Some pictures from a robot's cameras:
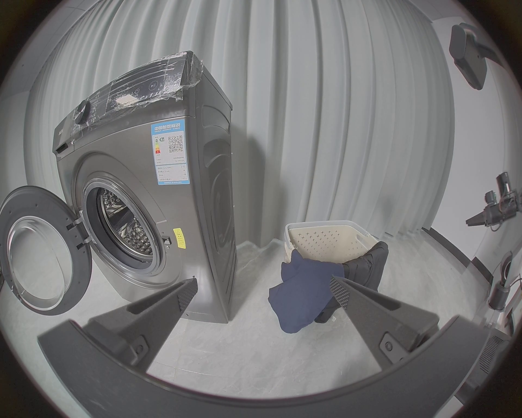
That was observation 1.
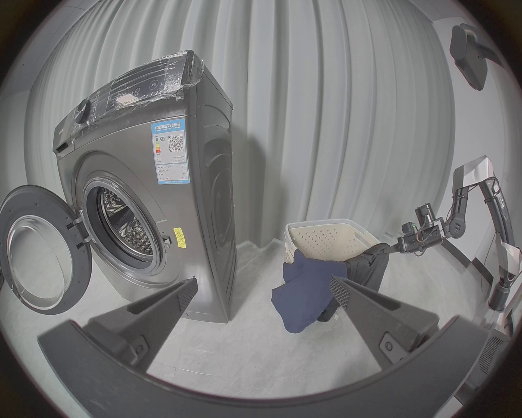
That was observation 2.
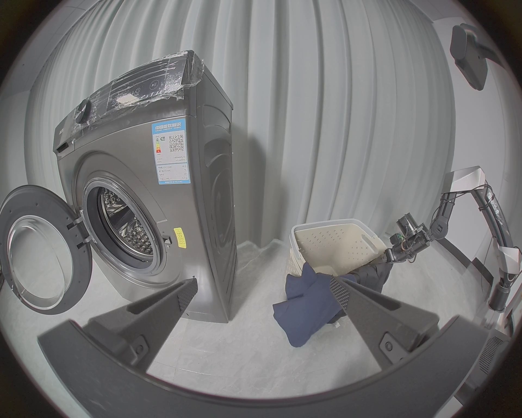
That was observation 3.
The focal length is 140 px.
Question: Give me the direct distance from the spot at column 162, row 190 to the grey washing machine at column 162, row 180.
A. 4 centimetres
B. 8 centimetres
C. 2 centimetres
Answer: C

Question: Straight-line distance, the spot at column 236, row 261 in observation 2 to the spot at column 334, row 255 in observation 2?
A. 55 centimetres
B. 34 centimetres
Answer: A

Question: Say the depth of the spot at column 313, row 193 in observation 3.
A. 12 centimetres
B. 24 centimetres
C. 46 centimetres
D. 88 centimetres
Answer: D

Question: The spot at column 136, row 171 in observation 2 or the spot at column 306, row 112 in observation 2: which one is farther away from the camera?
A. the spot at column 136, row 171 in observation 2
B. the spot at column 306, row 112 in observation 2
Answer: B

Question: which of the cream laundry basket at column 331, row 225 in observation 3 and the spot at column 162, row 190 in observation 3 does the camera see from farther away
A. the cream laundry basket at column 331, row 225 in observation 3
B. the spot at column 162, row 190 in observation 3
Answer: A

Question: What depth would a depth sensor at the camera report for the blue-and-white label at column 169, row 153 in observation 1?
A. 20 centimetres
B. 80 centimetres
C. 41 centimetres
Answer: A

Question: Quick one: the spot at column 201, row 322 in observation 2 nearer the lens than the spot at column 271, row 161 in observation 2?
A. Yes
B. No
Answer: A

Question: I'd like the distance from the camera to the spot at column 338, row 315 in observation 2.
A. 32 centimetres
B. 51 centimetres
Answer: B

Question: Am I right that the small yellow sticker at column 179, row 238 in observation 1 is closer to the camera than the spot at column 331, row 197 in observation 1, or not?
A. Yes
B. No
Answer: A

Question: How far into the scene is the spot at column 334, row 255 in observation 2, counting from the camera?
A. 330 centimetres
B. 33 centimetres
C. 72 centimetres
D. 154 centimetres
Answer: C

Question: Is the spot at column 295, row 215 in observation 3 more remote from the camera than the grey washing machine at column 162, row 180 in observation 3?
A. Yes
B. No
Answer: A

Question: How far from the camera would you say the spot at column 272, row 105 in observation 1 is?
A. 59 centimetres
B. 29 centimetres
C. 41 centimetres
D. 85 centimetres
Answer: A

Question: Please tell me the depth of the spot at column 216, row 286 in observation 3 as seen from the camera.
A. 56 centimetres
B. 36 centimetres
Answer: B

